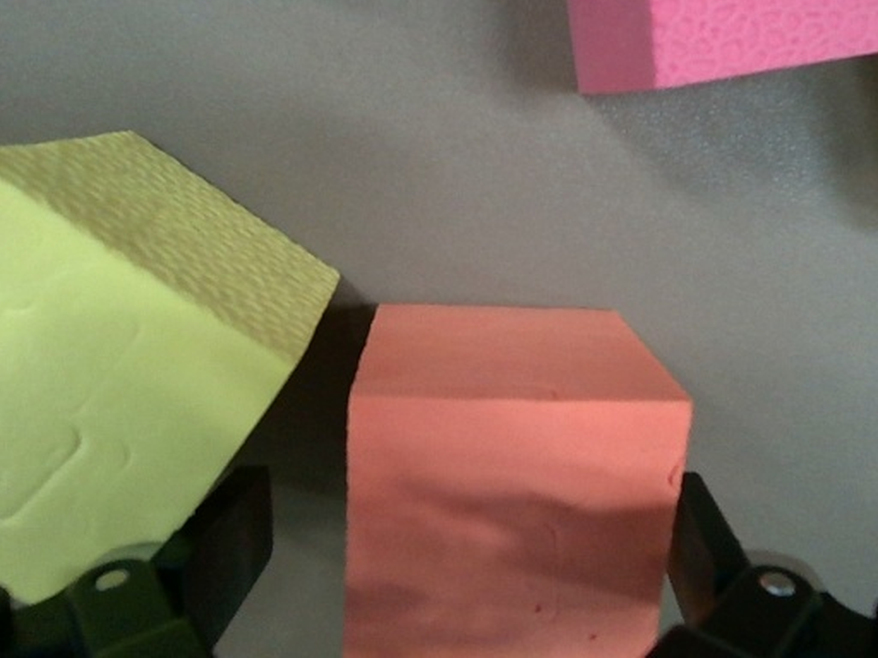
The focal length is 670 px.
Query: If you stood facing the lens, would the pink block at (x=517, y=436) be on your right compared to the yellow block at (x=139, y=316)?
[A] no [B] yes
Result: A
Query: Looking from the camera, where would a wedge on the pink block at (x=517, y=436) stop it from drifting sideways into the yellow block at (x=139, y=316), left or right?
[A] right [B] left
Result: B
